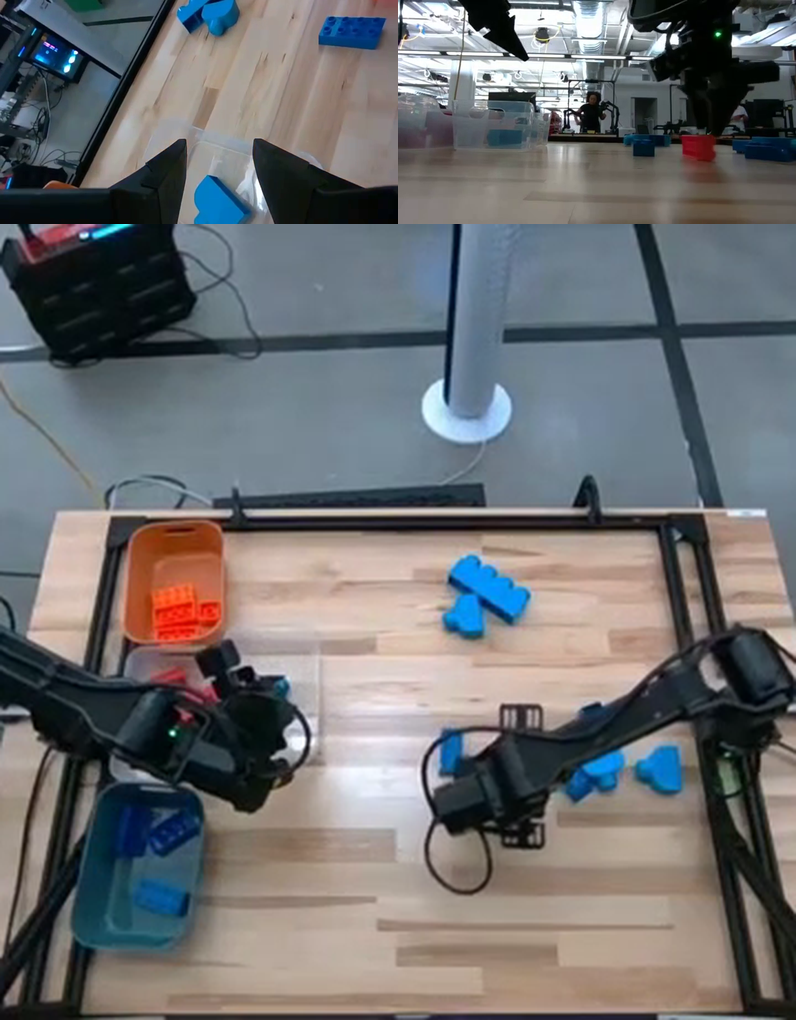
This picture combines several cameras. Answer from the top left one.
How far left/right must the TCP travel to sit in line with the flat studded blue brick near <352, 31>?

179 mm right

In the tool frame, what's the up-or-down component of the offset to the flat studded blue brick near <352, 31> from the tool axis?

67 mm up

